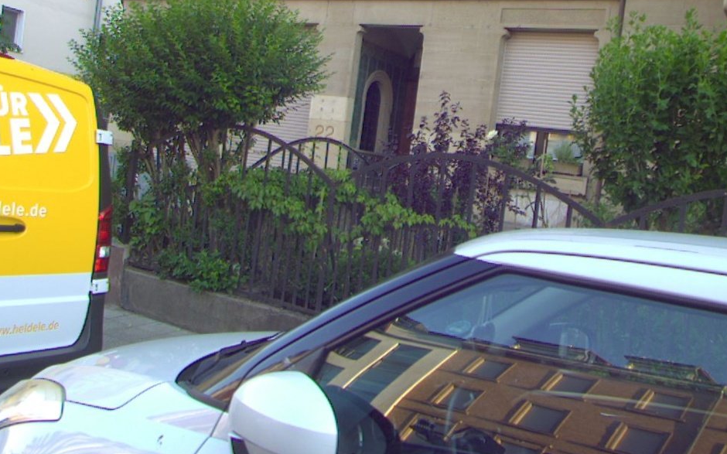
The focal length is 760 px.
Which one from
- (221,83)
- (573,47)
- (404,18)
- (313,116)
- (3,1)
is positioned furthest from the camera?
(3,1)

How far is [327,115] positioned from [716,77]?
9102mm

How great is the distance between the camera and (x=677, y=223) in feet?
15.3

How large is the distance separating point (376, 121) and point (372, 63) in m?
1.14

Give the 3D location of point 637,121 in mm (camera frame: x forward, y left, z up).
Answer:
(4481, -1636, 609)

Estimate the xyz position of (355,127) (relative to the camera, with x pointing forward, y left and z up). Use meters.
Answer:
(13.30, 0.14, 1.68)

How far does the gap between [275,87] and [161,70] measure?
3.12 ft

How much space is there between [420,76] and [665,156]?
10039 millimetres

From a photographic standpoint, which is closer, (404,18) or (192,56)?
(192,56)

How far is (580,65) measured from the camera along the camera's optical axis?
11.0 meters

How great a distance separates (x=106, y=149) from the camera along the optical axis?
13.1 ft

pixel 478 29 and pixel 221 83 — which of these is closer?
pixel 221 83

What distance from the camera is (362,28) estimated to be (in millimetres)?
12750

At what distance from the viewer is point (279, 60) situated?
623cm

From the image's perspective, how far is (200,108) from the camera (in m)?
6.22

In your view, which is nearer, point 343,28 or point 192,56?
point 192,56

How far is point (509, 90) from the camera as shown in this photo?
11.5 metres

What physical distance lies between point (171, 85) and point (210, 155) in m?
0.73

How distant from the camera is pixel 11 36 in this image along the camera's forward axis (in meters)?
33.3

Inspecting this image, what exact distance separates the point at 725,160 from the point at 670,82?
565 millimetres

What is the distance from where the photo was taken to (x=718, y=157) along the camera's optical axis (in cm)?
452

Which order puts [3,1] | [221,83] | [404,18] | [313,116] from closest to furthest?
[221,83] → [404,18] → [313,116] → [3,1]

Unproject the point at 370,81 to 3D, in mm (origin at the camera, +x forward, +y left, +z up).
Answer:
(13541, -138, 2514)
